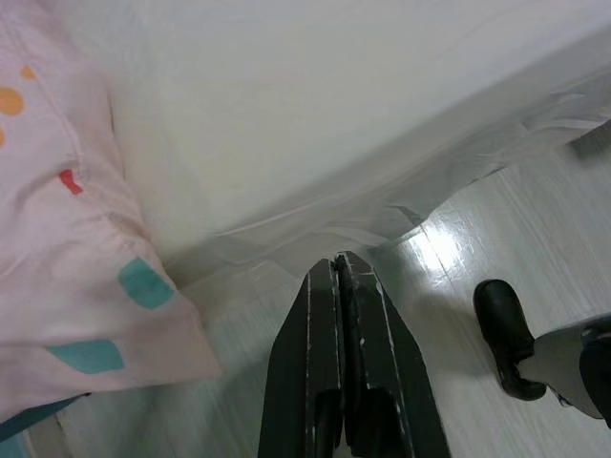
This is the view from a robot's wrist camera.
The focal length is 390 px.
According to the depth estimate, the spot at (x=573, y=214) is 26.1 in from the camera.
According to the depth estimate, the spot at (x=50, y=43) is 10.4 in from the camera.
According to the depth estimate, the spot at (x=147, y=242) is 9.9 in from the camera.
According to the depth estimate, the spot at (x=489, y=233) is 26.3 in from the camera.
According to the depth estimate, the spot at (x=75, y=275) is 8.5 in from the camera.
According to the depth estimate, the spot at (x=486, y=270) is 25.7 in from the camera.
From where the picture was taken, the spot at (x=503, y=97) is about 10.6 in away.
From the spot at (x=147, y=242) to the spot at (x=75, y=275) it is 1.9 in.
